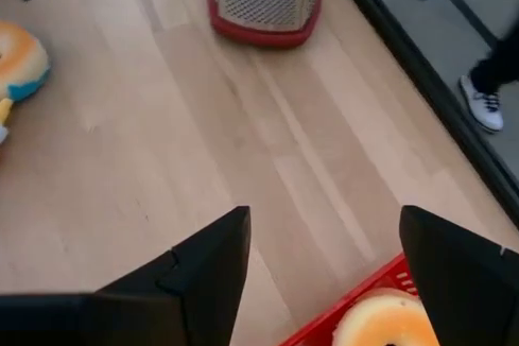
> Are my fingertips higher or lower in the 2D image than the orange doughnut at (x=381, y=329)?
Higher.
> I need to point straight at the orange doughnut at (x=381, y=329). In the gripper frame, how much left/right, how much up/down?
Right: 1.8 in; down: 5.2 in.
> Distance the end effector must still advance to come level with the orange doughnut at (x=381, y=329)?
3.3 in.
